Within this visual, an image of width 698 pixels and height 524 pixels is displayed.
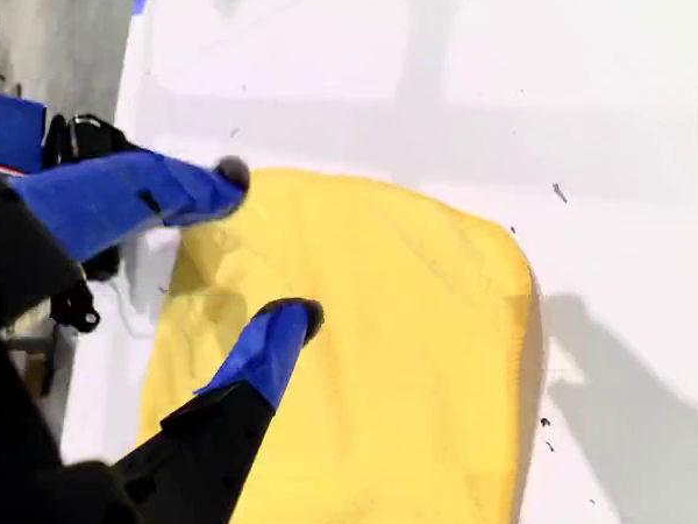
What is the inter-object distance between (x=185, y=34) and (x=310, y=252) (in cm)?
28.4

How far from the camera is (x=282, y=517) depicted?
12.17 inches

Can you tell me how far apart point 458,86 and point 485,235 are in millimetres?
72

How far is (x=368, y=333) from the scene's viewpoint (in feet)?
0.90

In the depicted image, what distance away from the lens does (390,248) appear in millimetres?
266

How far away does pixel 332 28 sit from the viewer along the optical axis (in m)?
0.32

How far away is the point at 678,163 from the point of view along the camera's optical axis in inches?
6.86

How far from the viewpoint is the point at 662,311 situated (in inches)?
6.91

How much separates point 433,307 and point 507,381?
48 mm

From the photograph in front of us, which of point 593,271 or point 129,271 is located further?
point 129,271

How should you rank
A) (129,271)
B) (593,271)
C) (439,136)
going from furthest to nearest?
(129,271) > (439,136) > (593,271)

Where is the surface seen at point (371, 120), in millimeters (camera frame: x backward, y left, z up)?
(-285, -12, 77)

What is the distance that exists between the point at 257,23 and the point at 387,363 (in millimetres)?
269

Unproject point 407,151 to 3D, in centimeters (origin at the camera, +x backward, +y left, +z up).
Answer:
(-26.3, -2.9, 5.5)

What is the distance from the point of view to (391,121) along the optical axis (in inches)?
10.79

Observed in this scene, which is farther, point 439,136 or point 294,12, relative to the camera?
point 294,12

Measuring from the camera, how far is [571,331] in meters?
0.20

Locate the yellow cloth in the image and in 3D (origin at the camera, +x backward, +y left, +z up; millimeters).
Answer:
[399,362], at (-256, -25, -49)
